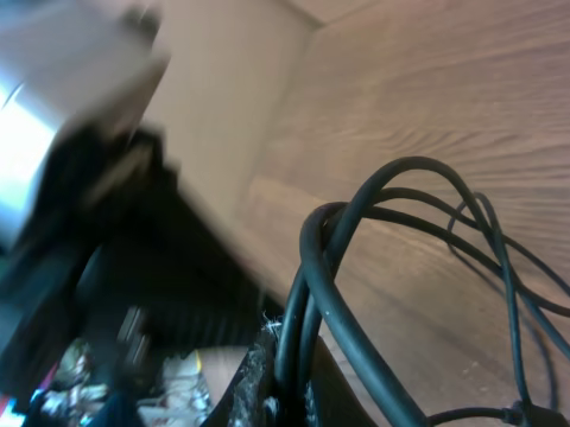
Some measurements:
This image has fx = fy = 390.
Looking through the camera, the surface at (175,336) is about 15 cm away.
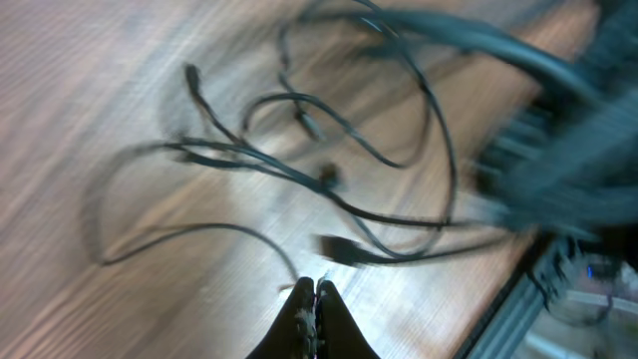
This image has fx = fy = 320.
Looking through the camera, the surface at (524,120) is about 7 cm away.
